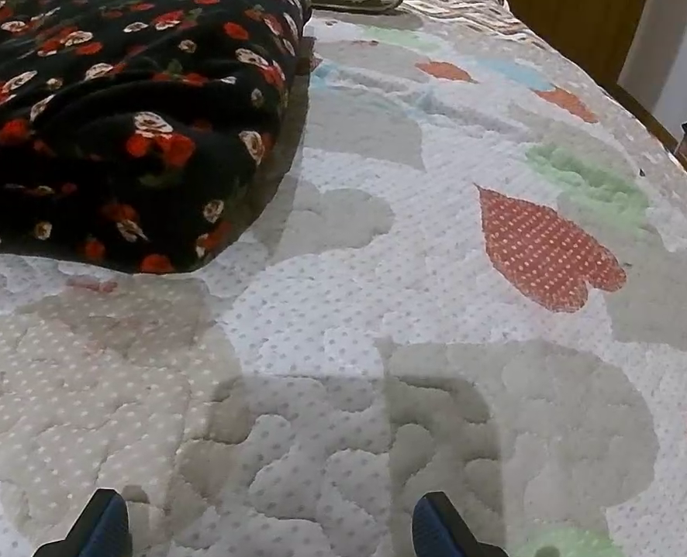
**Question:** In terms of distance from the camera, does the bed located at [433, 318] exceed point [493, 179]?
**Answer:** Nope

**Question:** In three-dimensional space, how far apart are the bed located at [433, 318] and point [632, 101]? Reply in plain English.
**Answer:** Around 329.2 centimeters.

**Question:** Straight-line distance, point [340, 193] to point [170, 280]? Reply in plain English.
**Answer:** ~10.0 centimeters

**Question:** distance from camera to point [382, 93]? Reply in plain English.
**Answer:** Point [382, 93] sits about 35.6 centimeters away.

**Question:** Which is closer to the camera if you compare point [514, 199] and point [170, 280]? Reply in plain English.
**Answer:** Point [170, 280], by the look of it.

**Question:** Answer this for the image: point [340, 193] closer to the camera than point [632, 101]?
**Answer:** Yep

